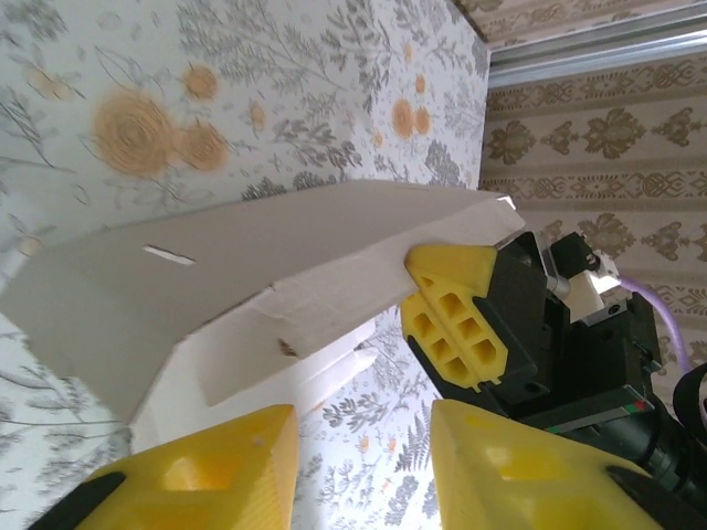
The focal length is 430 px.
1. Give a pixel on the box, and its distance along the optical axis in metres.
(222, 287), 0.147 m
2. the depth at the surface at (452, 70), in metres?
0.529 m
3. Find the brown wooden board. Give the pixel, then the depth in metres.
not in view
